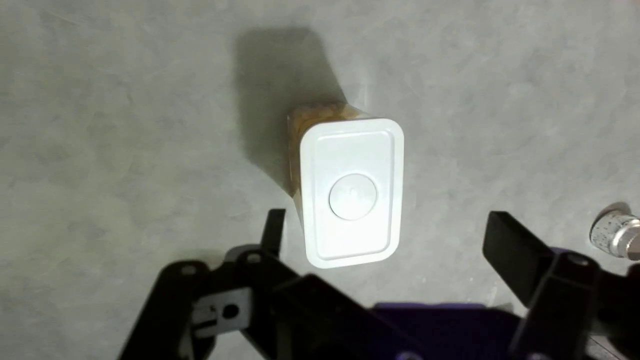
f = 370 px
If I'm looking through this camera, how far away is the surface at x=278, y=113? Use mm.
Answer:
Approx. 492mm.
Next: depth of the surface at x=429, y=287 minus depth of the surface at x=29, y=106. Use mm.
Answer:
Approx. 213mm.
What's the range from the camera to the surface at x=478, y=242? Use mm.
Answer:
Approx. 632mm.
what is distance of the surface at x=491, y=59 to the camera
Use mm.
Answer:
Approx. 522mm.
Could you work out the distance between the surface at x=29, y=106 and the surface at x=429, y=287? Use mm.
Answer:
Approx. 640mm.
Please report the distance between the lens and the surface at x=108, y=318. Use mm.
Answer:
Approx. 552mm.
